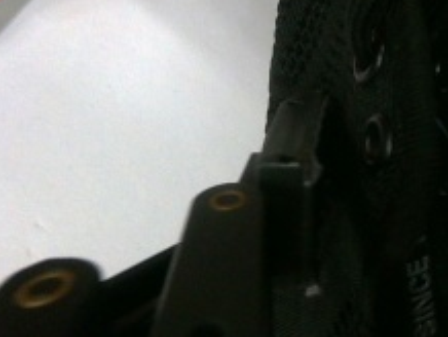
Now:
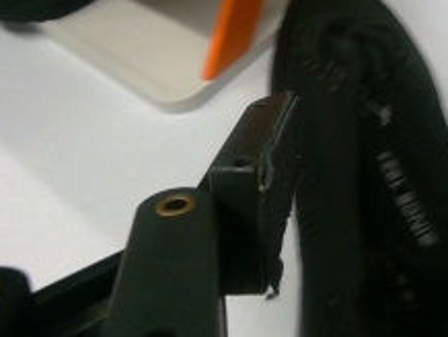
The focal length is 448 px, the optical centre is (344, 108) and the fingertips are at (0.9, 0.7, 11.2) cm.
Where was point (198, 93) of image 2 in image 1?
out of view
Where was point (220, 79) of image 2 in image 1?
[8, 0]
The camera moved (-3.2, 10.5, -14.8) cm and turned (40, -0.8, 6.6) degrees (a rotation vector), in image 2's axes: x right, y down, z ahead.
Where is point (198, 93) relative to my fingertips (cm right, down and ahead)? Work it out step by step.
In image 1: out of view, so can't triangulate
Estimated depth: about 28.7 cm
Right of the camera = (x - centre x) * depth / focal length = (198 - 344) * 28.7 / 448 = -9.4 cm
Down from the camera = (y - centre y) * depth / focal length = (93 - 108) * 28.7 / 448 = -1.0 cm
Offset = (right, down, depth) - fingertips = (-9.4, -1.0, 28.7) - (0.9, 0.7, 11.2) = (-10.3, -1.7, 17.5) cm
Would the fingertips close on that exact spot? no
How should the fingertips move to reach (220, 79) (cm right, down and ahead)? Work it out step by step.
In image 1: (8, 0)
Lens distortion: small
Corrected for the turn = (8, 0) rotated by (-40, 0.8, -6.6) degrees = (-13, 376)
Disparity in y = 376 - 79 = 297 px
Pixels from centre = 376 - 108 = 268 px
Depth = (focal length * move down - pixels from centre * move ahead) / disparity = (448 * 10.5 - 268 * (-14.8)) / 297 = (4704 - (-3966.4)) / 297 = 8670.4 / 297 = 29.2 cm
Right of the camera = (x - centre x) * depth / focal length = (220 - 344) * 29.2 / 448 = -8.1 cm
Down from the camera = (y - centre y) * depth / focal length = (79 - 108) * 29.2 / 448 = -1.9 cm
Offset = (right, down, depth) - fingertips = (-8.1, -1.9, 29.2) - (0.9, 0.7, 11.2) = (-9.0, -2.6, 18.0) cm
Would the fingertips close on that exact spot? no
